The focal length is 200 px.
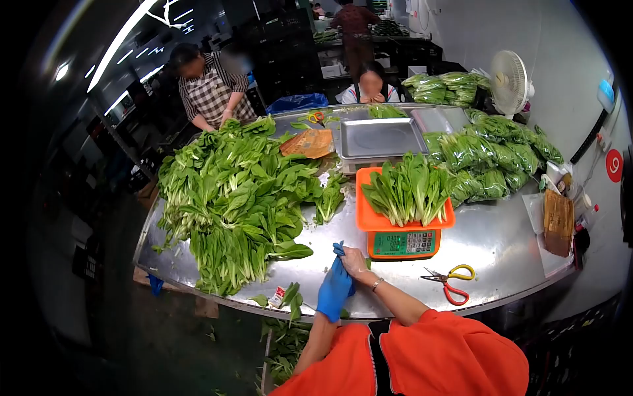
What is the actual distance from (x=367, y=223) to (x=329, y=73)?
281.1 centimetres

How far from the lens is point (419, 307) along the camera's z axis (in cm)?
38.0

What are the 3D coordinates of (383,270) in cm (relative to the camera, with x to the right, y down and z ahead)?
(17.5, 23.1, 60.1)

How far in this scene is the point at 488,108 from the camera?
858mm

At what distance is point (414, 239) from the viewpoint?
56.6 centimetres

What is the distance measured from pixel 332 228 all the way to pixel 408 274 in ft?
0.998

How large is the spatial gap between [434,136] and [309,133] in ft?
2.009

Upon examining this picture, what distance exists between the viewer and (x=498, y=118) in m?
0.636

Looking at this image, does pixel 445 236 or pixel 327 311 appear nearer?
pixel 327 311

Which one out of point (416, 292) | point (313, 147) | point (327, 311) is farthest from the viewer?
point (313, 147)

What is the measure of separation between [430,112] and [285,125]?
2.786ft

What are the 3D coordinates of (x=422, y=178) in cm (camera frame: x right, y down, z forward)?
(25.1, -5.2, 49.5)

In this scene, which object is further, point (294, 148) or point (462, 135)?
point (294, 148)

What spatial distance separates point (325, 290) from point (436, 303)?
0.353m

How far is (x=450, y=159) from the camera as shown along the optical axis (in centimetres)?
64.9

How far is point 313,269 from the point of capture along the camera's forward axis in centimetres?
62.7

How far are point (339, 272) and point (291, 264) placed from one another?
19.7cm

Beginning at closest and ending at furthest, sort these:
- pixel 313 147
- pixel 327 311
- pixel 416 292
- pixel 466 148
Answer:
pixel 327 311 < pixel 416 292 < pixel 466 148 < pixel 313 147

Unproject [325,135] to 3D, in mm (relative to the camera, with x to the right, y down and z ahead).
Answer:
(-11, -304, 965)

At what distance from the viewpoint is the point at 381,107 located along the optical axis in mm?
993

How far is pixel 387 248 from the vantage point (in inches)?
23.04

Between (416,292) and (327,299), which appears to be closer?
(327,299)

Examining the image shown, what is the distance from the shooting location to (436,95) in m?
1.021
